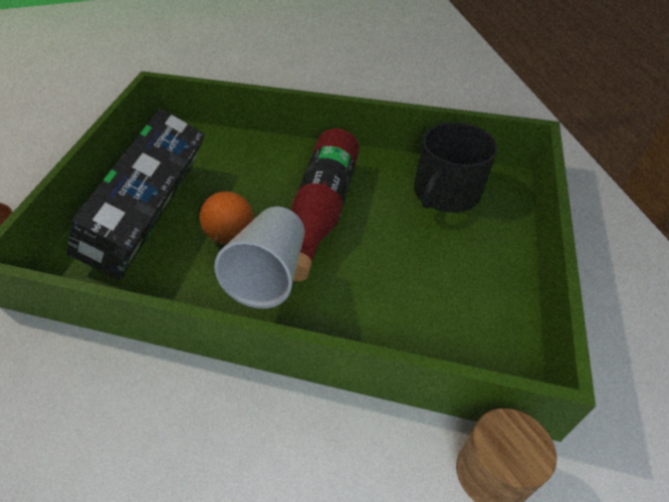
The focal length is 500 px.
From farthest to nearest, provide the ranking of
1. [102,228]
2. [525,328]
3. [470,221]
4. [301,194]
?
[470,221] > [301,194] > [525,328] > [102,228]

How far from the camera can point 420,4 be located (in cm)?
109.0

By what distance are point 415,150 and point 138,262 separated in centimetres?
41.7

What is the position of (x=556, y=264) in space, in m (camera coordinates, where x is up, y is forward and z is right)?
(-0.014, 0.544, 0.229)

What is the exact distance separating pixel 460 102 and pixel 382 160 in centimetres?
20.9

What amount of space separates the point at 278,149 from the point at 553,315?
43.0 cm

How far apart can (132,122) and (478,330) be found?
0.562 metres

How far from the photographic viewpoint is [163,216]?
0.640 metres

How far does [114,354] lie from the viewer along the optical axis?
1.667ft

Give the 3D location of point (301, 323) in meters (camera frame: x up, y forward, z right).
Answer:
(-0.078, 0.540, -0.037)

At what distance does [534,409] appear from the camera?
0.441 m

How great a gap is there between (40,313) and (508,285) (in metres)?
0.524

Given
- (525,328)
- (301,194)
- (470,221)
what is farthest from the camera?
(470,221)

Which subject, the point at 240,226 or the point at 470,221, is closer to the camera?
the point at 240,226

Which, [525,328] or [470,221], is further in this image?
[470,221]

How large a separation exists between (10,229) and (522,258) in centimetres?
58.6

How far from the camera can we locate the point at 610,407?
0.497 metres

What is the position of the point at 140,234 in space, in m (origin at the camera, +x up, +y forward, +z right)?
(0.018, 0.533, -0.213)

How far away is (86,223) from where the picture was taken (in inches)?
19.92

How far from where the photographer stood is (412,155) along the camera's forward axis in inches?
29.09

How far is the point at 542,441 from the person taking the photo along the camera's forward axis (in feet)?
1.326

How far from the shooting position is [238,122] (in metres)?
0.766
